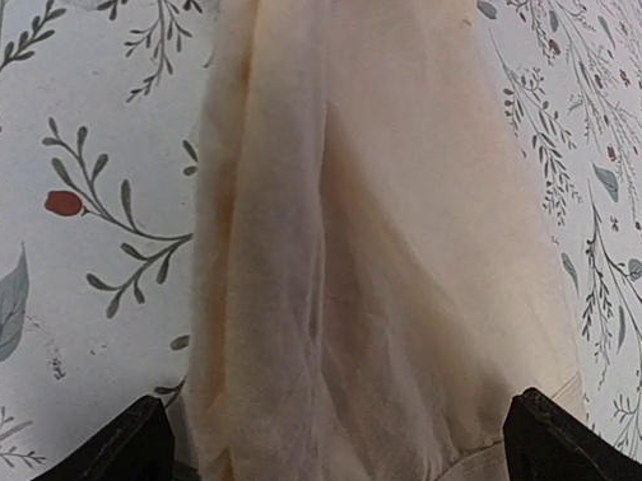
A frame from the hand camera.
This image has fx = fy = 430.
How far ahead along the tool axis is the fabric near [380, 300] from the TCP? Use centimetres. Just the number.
4.5
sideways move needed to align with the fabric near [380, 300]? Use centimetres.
1.4 to the right
